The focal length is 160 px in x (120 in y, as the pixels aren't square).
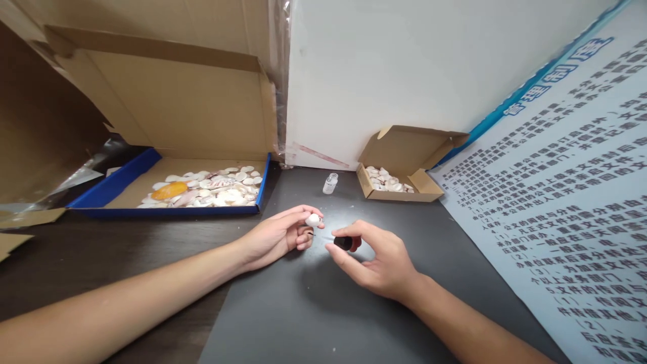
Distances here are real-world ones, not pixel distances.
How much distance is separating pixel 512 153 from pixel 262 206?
1.545ft

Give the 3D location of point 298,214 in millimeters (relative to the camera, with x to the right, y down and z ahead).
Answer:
(-29, 66, 228)

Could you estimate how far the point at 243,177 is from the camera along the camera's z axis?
0.36m

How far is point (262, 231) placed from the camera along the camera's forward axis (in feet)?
0.67

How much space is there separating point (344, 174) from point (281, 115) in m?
0.24

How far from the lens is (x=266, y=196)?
0.34m

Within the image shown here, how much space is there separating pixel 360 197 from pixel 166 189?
0.39 m

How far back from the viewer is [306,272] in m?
0.23

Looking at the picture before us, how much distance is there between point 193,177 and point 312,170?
0.875 feet

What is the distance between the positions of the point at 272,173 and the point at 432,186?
0.40 meters

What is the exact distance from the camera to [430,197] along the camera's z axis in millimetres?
378

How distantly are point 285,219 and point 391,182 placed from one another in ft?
0.96

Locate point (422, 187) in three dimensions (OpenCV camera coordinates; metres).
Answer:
(0.269, 0.024, 0.413)

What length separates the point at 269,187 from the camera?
35.7 centimetres

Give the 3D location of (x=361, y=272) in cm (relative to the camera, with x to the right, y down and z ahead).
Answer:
(4.4, 12.5, 16.3)

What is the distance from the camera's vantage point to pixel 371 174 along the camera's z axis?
39.2 cm

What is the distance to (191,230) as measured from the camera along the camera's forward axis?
0.26 metres

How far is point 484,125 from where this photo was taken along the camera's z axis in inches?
12.92
